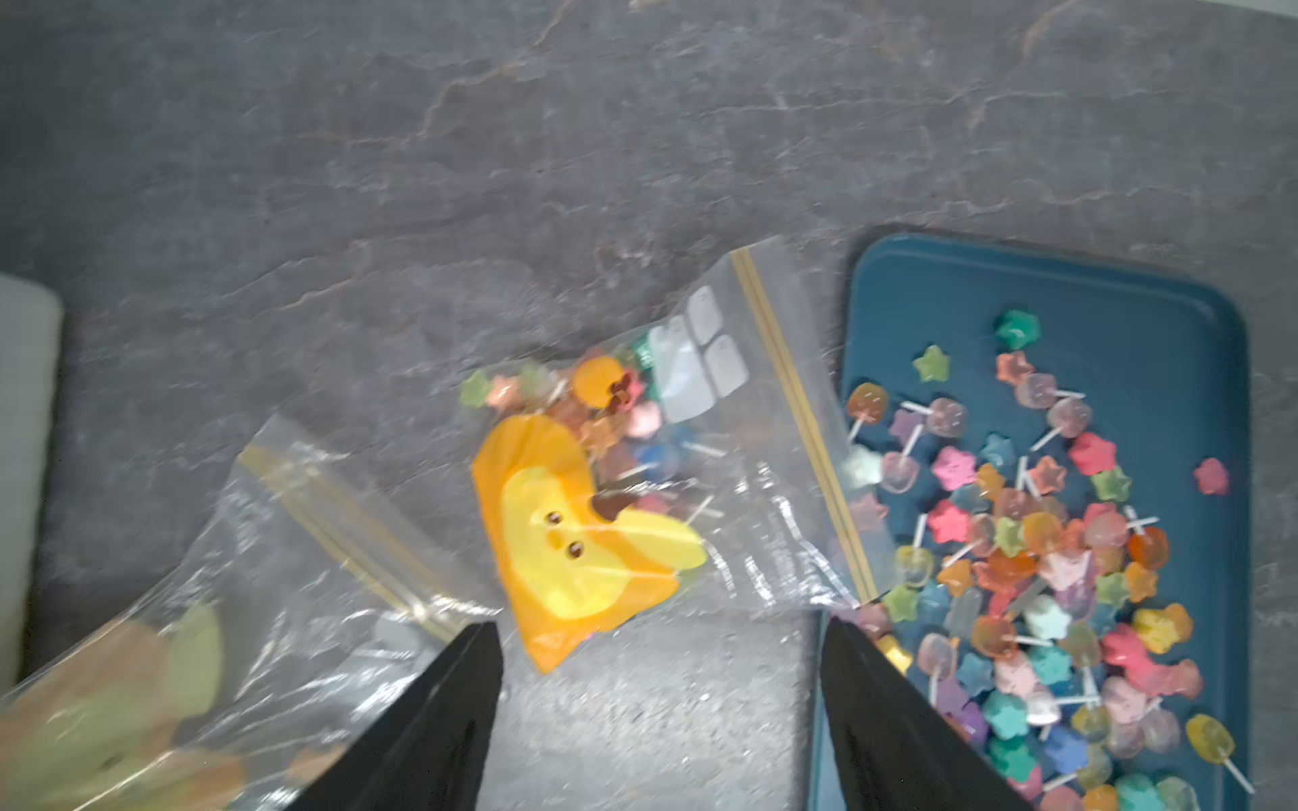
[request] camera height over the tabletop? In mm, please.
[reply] 283mm.
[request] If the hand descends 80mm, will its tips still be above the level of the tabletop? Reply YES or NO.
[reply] YES.
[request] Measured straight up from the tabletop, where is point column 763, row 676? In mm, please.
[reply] 0mm.
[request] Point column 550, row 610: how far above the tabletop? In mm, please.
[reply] 34mm.
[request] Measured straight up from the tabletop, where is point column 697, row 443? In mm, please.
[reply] 46mm.
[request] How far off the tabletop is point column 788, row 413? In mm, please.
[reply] 60mm.
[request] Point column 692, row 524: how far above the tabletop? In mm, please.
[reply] 43mm.
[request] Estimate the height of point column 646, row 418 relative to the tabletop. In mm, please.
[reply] 35mm.
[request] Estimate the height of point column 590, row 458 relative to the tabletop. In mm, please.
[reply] 43mm.
